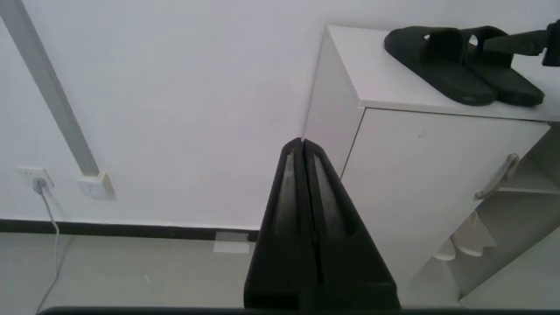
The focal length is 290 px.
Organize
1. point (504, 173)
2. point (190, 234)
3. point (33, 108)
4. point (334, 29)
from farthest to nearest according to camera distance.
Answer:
1. point (190, 234)
2. point (33, 108)
3. point (334, 29)
4. point (504, 173)

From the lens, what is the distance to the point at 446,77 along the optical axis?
1.338ft

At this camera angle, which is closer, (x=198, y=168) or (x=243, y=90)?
(x=243, y=90)

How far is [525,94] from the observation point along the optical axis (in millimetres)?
393

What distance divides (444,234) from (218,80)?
60.1 cm

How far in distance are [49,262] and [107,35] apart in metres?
0.83

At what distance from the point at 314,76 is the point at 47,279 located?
1.06 meters

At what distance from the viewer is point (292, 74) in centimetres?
65.8

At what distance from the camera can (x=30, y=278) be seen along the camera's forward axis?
36.41 inches

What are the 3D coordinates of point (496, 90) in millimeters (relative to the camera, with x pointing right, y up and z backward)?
(312, 101, -394)

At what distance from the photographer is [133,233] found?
40.75 inches

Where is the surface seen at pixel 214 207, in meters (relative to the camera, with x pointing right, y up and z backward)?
(-0.213, -0.157, -0.973)

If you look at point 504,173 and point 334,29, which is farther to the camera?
point 334,29

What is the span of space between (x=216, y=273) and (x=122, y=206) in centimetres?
40.0

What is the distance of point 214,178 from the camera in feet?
2.88

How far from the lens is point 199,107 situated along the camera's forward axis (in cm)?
71.0

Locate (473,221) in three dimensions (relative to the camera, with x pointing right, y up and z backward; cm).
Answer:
(58.8, -17.9, -83.3)

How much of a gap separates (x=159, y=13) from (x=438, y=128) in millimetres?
558

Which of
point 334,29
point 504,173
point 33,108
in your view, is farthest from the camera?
point 33,108

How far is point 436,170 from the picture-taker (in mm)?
452

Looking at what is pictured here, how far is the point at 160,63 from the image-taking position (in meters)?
0.64

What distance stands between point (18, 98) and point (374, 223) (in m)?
0.86

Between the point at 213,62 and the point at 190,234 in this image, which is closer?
the point at 213,62
